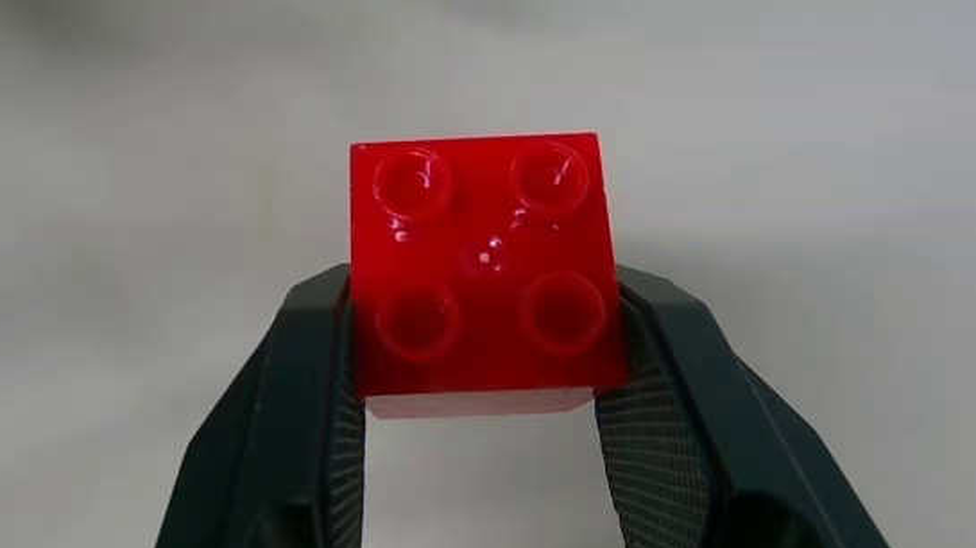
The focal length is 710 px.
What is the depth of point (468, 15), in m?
0.210
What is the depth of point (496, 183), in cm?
8.5
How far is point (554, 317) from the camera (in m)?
0.080
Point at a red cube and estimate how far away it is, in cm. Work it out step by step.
Pixel: (484, 289)
Opposite edges: (351, 282), (614, 270)
Apparent size = sqrt((614 - 351)^2 + (282 - 270)^2) = 263 px
Physical size ≈ 3.1 cm
Distance = focal length * physical size / apparent size = 710 * 3.1 / 263 = 8.4 cm
